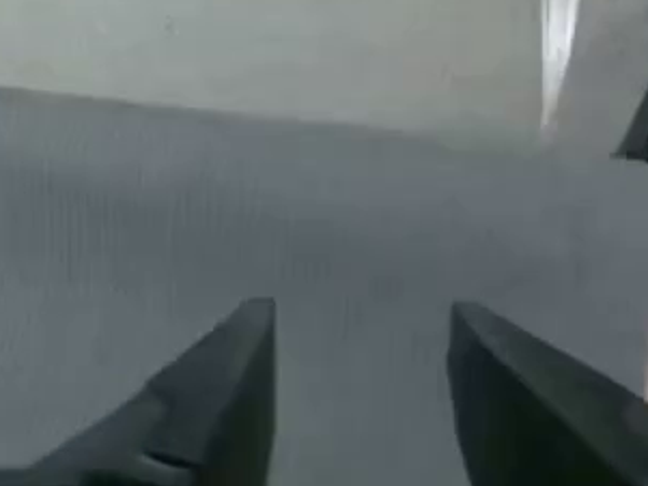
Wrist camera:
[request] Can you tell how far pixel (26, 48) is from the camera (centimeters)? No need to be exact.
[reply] By my estimate, pixel (26, 48) is 133 centimetres from the camera.
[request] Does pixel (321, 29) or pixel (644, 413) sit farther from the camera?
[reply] Between pixel (644, 413) and pixel (321, 29), the one that lies farther from the camera is pixel (321, 29).
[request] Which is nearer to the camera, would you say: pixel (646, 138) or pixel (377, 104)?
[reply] Between pixel (646, 138) and pixel (377, 104), the lens is nearest to pixel (646, 138).
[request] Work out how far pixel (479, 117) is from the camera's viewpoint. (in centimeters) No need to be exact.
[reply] The estimated depth of pixel (479, 117) from the camera is 110 centimetres.
